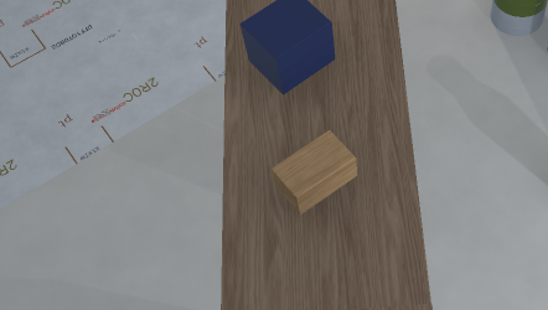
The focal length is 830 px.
Relative to the camera, pixel column 79, row 227 sits at a depth of 108.7 cm.
In this image, the depth of the block at pixel column 315, row 171 is roughly 68.1 cm.
Pixel column 212, row 200 has a depth from the camera of 108.4 cm.
The distance between the lens and pixel column 322, row 275 is 66.4 cm.
In camera coordinates, pixel column 113, row 298 has a depth of 102.8 cm.
The distance from the camera to pixel column 216, row 227 is 106.2 cm.
Straight-line distance, the block at pixel column 315, row 171 to pixel column 322, row 275: 8.5 cm.
By my estimate, pixel column 123, row 185 is 111.3 cm from the camera.
